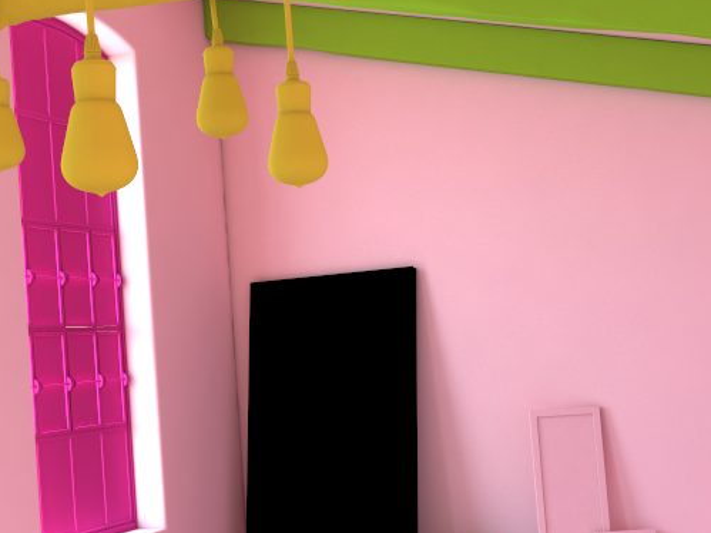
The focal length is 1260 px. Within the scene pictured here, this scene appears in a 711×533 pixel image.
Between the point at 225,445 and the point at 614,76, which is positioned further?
the point at 225,445

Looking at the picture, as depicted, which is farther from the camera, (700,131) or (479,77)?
(479,77)

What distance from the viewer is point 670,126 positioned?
748 centimetres

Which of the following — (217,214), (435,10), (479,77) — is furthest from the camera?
(217,214)

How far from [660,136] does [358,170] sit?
6.19 ft

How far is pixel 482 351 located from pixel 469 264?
0.54 meters

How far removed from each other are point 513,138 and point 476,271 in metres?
0.84

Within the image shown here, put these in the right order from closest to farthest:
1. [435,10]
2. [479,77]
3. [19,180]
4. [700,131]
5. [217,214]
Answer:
[435,10]
[19,180]
[700,131]
[479,77]
[217,214]

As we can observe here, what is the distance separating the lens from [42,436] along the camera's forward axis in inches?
266

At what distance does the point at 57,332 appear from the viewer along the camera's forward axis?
6967mm

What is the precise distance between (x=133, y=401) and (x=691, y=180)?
3526 mm

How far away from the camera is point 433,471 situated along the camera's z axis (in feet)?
26.0

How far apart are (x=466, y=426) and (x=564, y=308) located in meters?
0.95

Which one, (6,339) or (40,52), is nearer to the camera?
(6,339)

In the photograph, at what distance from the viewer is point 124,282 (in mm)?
7613

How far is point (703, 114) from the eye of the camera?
24.3 feet

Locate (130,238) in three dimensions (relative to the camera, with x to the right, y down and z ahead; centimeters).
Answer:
(-136, -17, 761)

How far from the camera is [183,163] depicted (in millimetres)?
8055

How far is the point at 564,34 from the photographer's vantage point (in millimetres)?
7593

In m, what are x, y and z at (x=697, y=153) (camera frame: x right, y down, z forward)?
(1.95, -0.64, 7.42)

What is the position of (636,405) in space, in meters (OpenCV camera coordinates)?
(1.64, 0.82, 7.49)

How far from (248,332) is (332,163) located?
1263 millimetres

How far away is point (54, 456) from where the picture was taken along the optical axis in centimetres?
685
